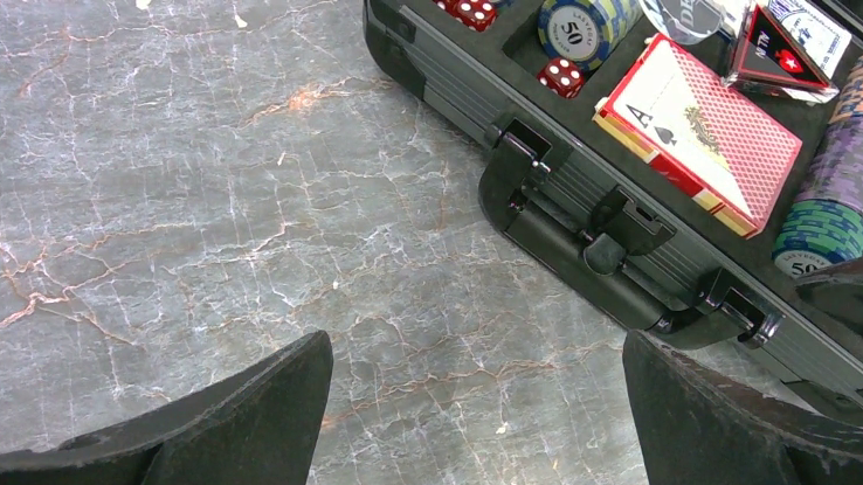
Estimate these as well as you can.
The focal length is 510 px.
State the lateral offset of the red-backed card deck at pixel (688, 123) with respect to the gripper tips. Measure in centimetres. Number only. Positive means right. +9.6
Does reaching the red die at pixel (560, 75) mean moving the hand left or right? right
is the latch at pixel (626, 233) more right than the gripper fingers Yes
Range to the red die at pixel (560, 75)? Measure in centimetres. Number only. 23.8
Tell me how much farther the gripper must advance to line up with the red-backed card deck at pixel (688, 123). Measure in centimetres. Number only. 12.2
